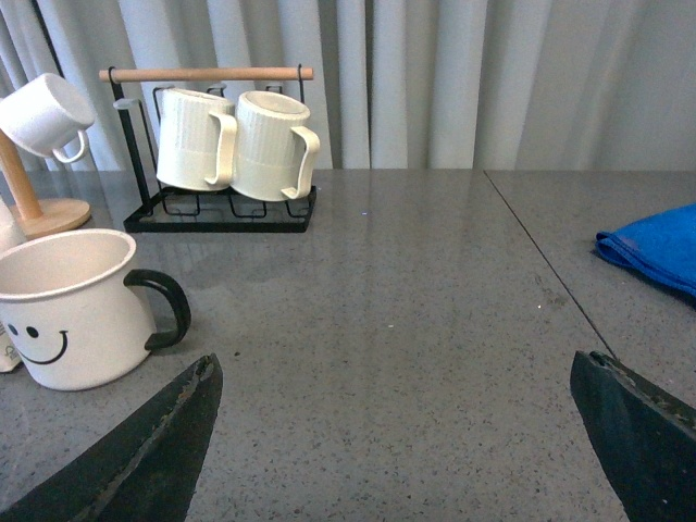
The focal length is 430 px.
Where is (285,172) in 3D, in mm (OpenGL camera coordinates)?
(-69, 103, -473)

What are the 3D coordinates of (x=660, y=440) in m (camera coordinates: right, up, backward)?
(0.054, -0.030, -0.074)

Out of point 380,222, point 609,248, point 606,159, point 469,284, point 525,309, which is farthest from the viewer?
point 606,159

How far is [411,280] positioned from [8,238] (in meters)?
0.354

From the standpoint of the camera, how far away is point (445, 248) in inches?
19.32

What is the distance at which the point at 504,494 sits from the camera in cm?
23.7

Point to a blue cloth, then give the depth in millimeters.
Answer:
(653,250), 434 millimeters

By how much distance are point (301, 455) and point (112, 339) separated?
0.500ft

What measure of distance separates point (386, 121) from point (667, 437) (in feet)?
2.275

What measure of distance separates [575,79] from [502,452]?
2.181 feet

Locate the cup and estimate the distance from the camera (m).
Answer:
[71, 310], 0.269 m

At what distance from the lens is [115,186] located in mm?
694

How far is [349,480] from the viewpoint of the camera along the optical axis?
246 millimetres

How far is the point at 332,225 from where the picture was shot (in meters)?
0.549

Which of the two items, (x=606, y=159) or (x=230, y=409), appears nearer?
(x=230, y=409)

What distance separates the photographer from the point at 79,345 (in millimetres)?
282

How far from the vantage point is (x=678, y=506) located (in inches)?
2.82

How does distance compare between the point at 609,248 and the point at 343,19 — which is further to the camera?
the point at 343,19

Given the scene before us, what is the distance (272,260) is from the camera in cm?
46.8
